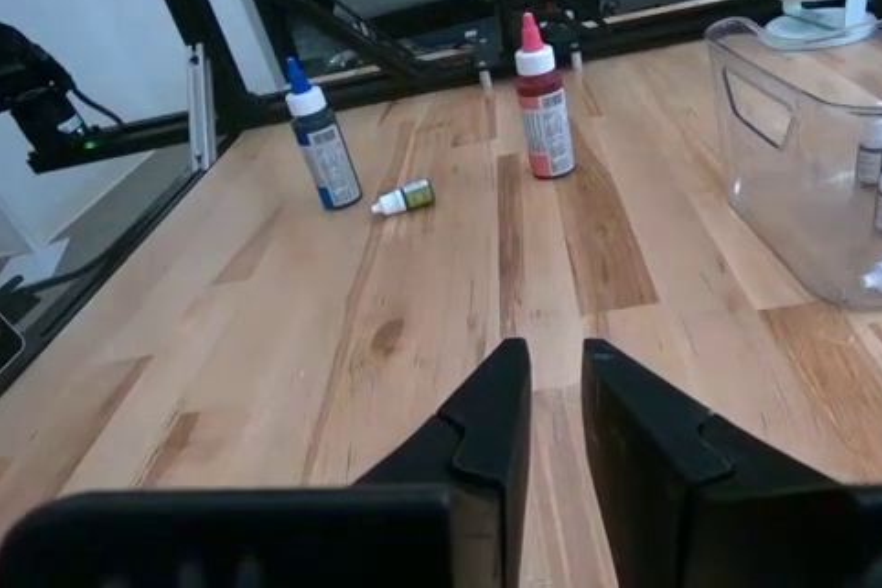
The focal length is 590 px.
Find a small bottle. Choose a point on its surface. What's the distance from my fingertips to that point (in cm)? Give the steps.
Where the fingertips would meet: at (555, 361), depth ≈ 10.9 cm
Small bottle: at (540, 81), depth ≈ 42.7 cm
Forward = object depth - fingertip depth = 42.7 - 10.9 = 31.8 cm
Right of the fingertips ≈ 2.0 cm
Down from the fingertips ≈ -14.7 cm
Total distance = sqrt(forward^2 + right^2 + down^2) = sqrt(31.8^2 + 2.0^2 + (-14.7)^2) = 35.1 cm
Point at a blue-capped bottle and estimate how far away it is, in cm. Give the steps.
Location: (317, 127)
Opposite edges: (289, 59), (346, 206)
Span in the image = sqrt((346 - 289)^2 + (206 - 59)^2) = 158 px
Real span ≈ 12.1 cm
Distance from the camera = focal length * real span / span in the image = 590 * 12.1 / 158 = 45.2 cm
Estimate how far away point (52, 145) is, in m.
0.77
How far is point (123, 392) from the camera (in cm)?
34.5
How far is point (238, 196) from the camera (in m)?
0.57
